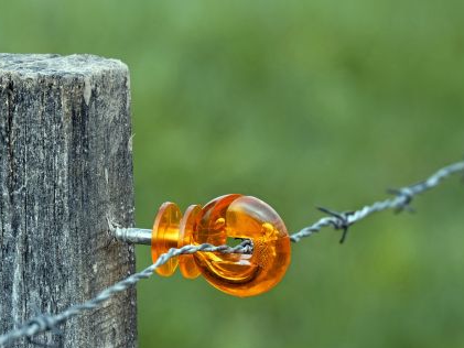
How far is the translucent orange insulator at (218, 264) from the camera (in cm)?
111.5
